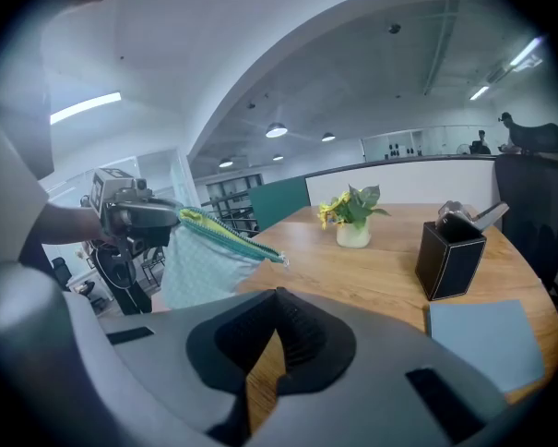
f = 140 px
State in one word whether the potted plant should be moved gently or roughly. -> Gently
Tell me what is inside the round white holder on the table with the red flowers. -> The flowers in the white pot are yellow, not red.
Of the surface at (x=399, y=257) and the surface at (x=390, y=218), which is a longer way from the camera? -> the surface at (x=390, y=218)
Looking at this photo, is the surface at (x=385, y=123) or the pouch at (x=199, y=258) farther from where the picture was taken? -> the surface at (x=385, y=123)
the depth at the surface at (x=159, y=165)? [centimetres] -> about 254.4 cm
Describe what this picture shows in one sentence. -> A gripper holds a light blue zippered pouch beside a wooden table with a potted plant, a black holder and a flat blue-grey item on it, in a bright indoor space.
